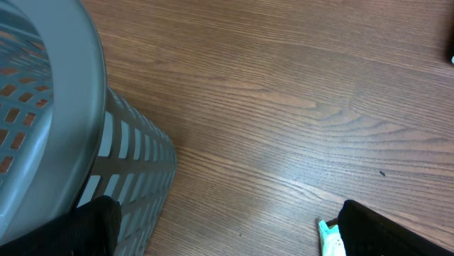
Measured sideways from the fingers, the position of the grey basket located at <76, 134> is 0.053 m left.
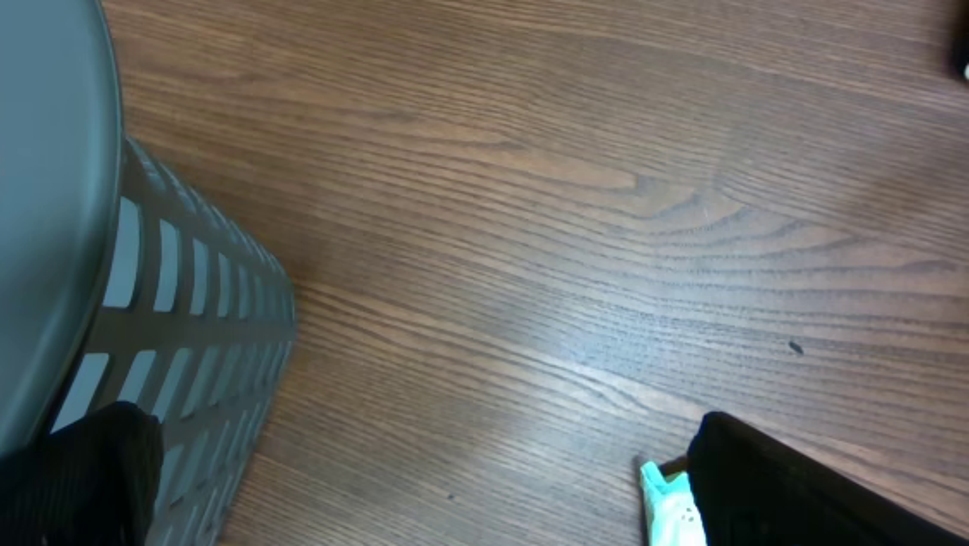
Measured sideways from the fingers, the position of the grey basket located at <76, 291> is 0.048 m left.
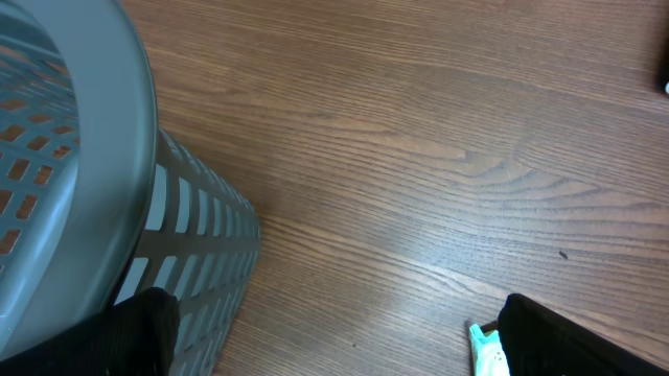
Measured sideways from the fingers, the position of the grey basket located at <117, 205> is 0.051 m left.
